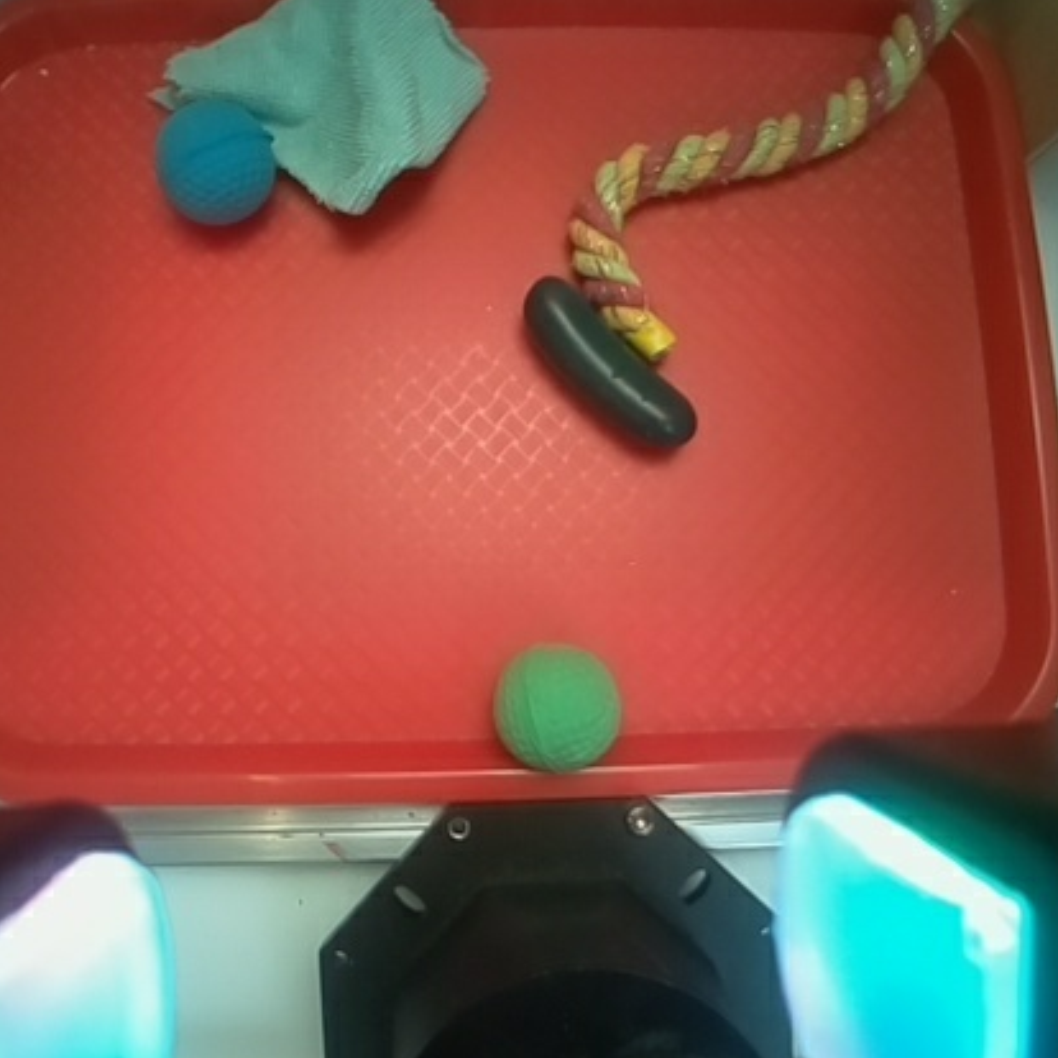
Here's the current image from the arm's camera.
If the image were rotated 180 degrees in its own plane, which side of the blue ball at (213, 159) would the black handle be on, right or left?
left
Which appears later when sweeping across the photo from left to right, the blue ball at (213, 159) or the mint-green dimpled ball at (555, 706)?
the mint-green dimpled ball
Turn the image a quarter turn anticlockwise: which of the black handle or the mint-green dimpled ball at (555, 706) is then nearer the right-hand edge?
the mint-green dimpled ball
